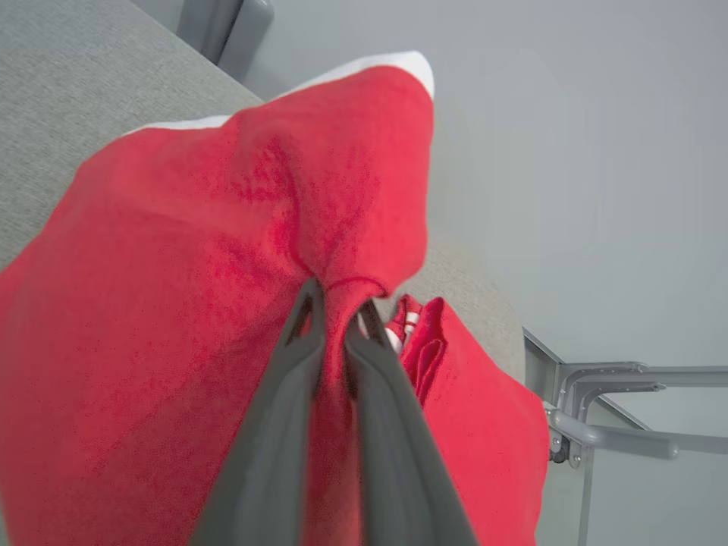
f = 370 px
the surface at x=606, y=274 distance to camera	70.5 cm.
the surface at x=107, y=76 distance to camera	20.5 cm.
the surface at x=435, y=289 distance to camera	31.9 cm.
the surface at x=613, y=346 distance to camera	90.1 cm.
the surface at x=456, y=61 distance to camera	45.5 cm.
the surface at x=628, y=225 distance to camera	59.5 cm.
